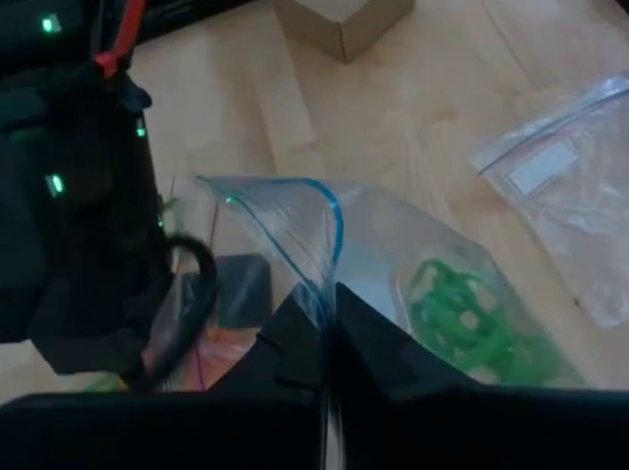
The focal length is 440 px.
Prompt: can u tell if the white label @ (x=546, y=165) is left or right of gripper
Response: right

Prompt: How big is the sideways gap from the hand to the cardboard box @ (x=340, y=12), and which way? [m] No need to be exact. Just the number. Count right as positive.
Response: +0.05

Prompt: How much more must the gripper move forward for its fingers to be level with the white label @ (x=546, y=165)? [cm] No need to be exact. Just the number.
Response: 25

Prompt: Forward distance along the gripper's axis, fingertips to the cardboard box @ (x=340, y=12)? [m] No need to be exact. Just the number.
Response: 0.36

